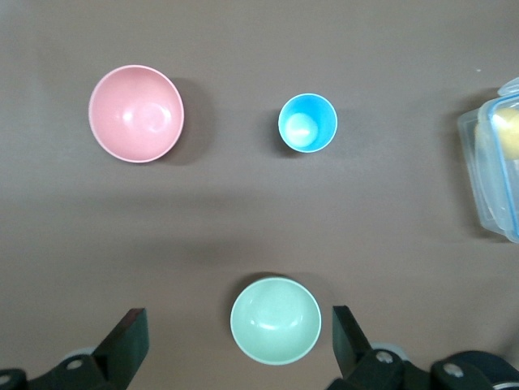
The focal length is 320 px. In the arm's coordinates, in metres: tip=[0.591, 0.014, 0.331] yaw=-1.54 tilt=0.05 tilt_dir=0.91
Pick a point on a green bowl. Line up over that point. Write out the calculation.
Green bowl: pixel (276, 313)
Going straight down, the gripper lands at: (261, 216)
Error right in the picture: about 0.023 m
Error up in the picture: about -0.159 m
Picture right, in the arm's axes = (cos(yaw), sin(yaw)) = (cos(-1.54), sin(-1.54)) = (0.031, -1.000)
Picture up, in the arm's axes = (-sin(yaw), cos(yaw)) = (1.000, 0.031)
Move = error right * picture right + error up * picture up = 0.023 * (0.031, -1.000) + (-0.159) * (1.000, 0.031) = (-0.158, -0.028) m
Goal = tip + move = (0.591, 0.014) + (-0.158, -0.028) = (0.433, -0.014) m
Distance to move = sqrt((-0.158)^2 + (-0.028)^2) = 0.160 m
Already lined up (within 0.02 m)? 0.160 >= 0.02, so no
